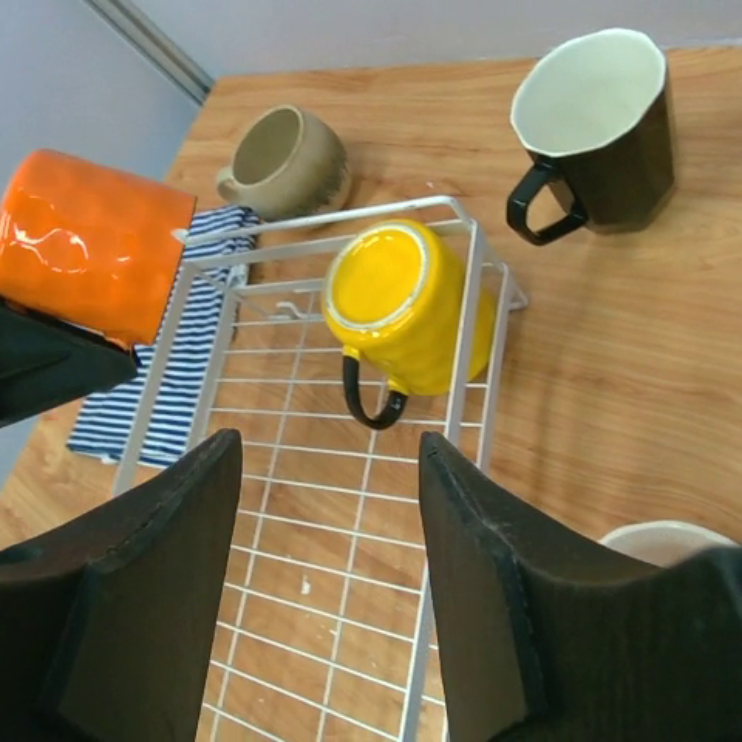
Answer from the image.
How far in front of the end effector tip, along its axis, is the black mug near (591, 116), in cm? Round it.
25 centimetres more.

Would the gripper still be short of the dish rack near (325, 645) after advancing 2 centimetres in the direction it points? Yes or no?
Yes

How far does the orange mug near (85, 248) sit to either side of the jaws, in cm? Round it.
About 12 centimetres left.

From the wrist camera, does the dish rack show up left or right of the gripper?
From what I can see, left.

Robot, is the beige cup near (288, 170) under 50 centimetres from your finger tips? Yes or no?
Yes

What distance along the pointing axis separates the jaws from the orange mug near (85, 248), in cm? Round it.
Approximately 15 centimetres.

Exercise: find the lateral displacement from the fingertips to the black mug near (591, 116). Measure in cm. Round it.
My estimate is 14 centimetres right.

